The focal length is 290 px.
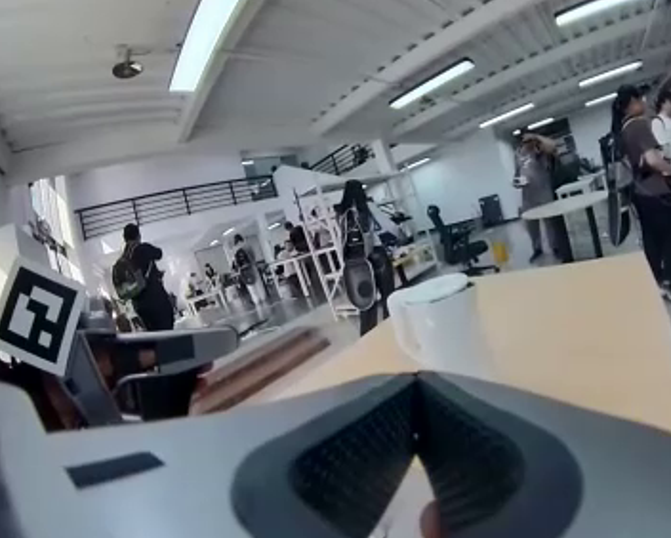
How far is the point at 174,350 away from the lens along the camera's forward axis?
0.758 feet

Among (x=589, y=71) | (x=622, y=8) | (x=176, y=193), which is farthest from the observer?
(x=176, y=193)

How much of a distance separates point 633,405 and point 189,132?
3688mm

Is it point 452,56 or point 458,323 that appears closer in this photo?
point 458,323

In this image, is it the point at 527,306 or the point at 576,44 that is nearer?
the point at 527,306

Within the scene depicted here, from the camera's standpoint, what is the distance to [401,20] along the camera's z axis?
6.470 ft

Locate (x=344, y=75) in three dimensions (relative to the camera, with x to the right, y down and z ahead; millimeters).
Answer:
(-9, -2144, 2845)

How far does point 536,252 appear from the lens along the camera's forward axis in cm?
311.4

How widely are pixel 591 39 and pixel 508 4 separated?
208.5 centimetres

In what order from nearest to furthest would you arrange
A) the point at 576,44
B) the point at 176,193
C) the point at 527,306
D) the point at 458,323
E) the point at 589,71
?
1. the point at 458,323
2. the point at 527,306
3. the point at 576,44
4. the point at 589,71
5. the point at 176,193

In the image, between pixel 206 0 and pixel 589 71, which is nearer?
pixel 206 0

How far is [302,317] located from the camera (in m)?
4.371

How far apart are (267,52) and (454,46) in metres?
1.810

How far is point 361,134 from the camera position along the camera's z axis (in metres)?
4.464

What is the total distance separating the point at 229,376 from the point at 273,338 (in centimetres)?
84.8

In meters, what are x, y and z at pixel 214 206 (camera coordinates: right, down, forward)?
(-2.735, -1.307, 6.457)

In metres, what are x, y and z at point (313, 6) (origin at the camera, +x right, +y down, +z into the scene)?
(-0.294, -1.910, 1.692)

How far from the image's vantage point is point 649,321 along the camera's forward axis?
1.395 ft

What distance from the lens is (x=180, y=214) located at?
6227 millimetres

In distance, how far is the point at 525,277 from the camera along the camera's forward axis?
3.430 ft

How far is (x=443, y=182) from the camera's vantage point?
5.452 meters

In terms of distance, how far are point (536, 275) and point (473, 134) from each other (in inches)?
187.35

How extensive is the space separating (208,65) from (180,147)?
1420 mm
